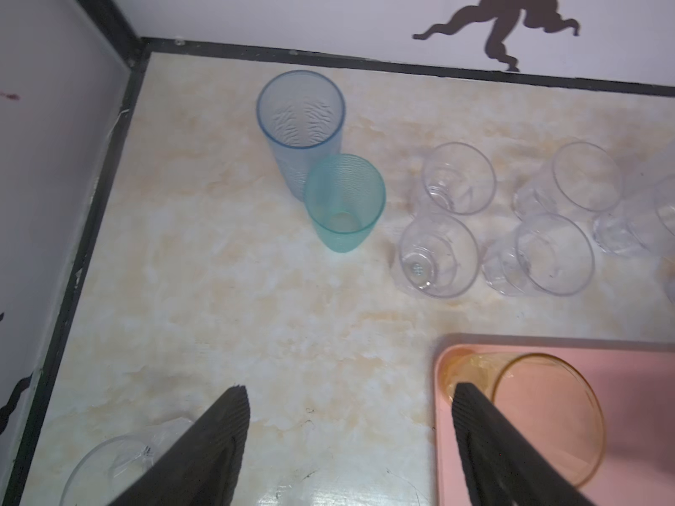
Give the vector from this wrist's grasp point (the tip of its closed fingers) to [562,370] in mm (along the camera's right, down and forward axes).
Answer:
(170, 37, 118)

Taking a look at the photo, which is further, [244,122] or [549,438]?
[244,122]

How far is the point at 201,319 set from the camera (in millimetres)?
353

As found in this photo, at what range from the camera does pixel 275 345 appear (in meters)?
0.346

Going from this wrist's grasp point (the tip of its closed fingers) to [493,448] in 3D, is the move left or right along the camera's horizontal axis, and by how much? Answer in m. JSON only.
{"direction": "right", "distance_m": 0.036}

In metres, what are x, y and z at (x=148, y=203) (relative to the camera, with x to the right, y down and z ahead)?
(-0.251, -0.063, 0.386)

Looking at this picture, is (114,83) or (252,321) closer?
(252,321)

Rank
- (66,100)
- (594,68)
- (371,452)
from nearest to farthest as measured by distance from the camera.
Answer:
(371,452), (66,100), (594,68)

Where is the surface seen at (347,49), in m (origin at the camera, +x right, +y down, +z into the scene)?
(0.017, -0.317, 0.459)

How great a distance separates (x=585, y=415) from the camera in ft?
0.688

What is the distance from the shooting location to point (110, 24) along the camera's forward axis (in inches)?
16.50

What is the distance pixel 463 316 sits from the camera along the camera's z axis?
0.357 meters

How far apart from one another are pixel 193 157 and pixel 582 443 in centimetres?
50.3

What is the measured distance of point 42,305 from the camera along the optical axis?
0.388 metres

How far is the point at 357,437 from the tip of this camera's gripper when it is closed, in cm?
27.2

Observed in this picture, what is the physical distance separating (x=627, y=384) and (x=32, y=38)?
81.5cm

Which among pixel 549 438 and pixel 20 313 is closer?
pixel 549 438

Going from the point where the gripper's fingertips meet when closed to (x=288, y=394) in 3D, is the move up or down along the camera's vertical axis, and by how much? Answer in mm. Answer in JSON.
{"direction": "down", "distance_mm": 104}

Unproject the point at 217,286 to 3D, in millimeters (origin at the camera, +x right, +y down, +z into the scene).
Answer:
(-149, 38, 362)

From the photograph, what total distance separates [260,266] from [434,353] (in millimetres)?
239

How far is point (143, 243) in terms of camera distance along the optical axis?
373mm

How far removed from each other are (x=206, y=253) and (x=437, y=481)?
36.5 centimetres

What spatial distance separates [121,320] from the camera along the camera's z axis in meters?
0.351

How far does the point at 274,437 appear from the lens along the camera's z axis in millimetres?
324

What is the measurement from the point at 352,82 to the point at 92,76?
1.270ft

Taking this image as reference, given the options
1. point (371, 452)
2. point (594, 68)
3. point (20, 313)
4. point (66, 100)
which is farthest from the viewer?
point (594, 68)

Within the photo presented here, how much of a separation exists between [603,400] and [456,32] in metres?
0.512
